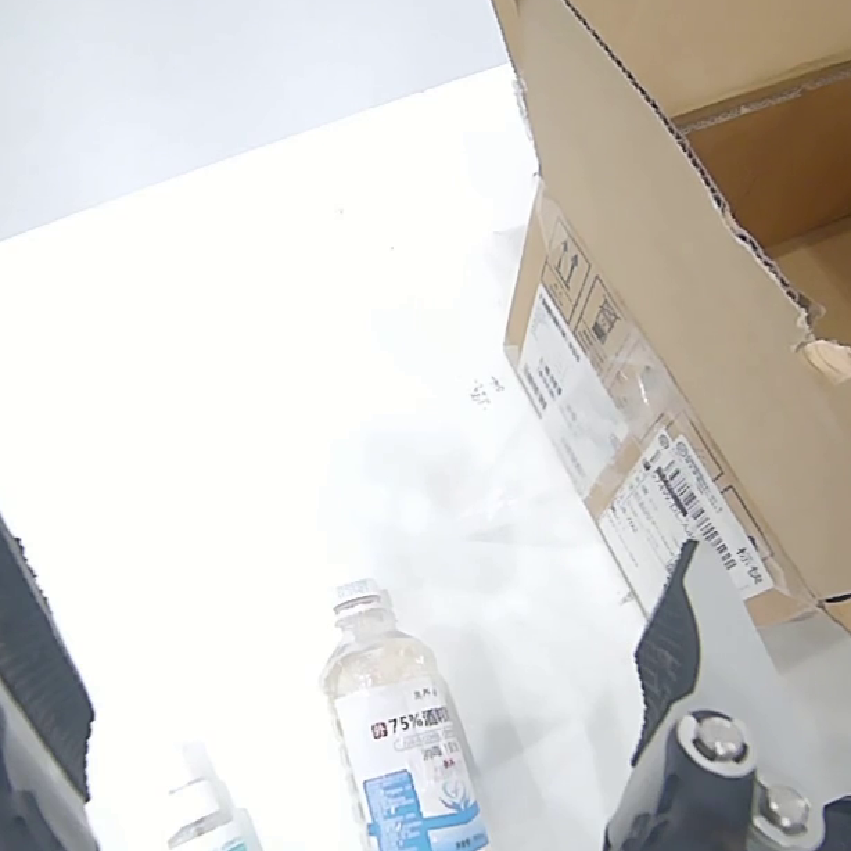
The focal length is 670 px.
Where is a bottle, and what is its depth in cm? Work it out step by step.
Pixel: (405, 750)
Edges: (346, 765), (463, 736)
Apparent span = sqrt((463 - 346)^2 + (765 - 736)^2) = 121 px
Actual span: about 6.3 cm
Depth = focal length * actual span / apparent span = 670 * 6.3 / 121 = 34.9 cm
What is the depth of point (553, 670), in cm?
40.3
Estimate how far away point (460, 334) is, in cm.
48.1
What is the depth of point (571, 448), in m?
0.415
